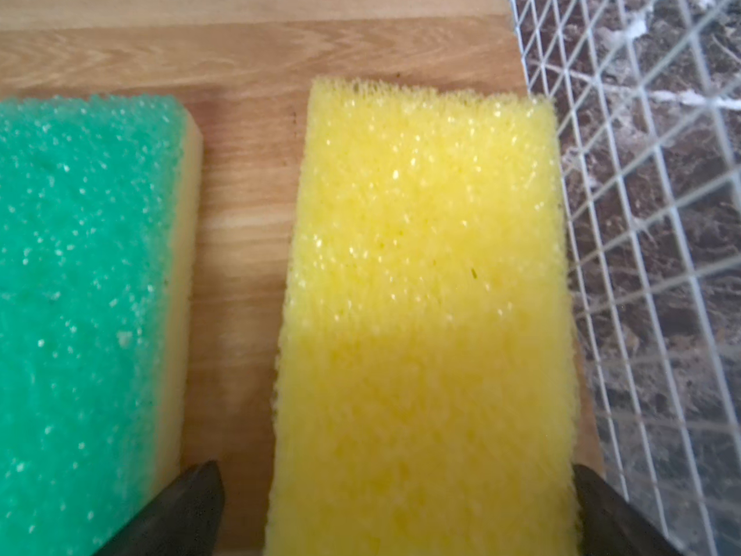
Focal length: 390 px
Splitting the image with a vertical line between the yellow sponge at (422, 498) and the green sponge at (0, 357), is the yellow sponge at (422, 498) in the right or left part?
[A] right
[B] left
A
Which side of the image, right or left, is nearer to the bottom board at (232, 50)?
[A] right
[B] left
B
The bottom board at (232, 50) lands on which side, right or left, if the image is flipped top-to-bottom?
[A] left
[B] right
A
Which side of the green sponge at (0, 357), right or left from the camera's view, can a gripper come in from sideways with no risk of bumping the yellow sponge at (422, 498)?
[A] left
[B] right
A
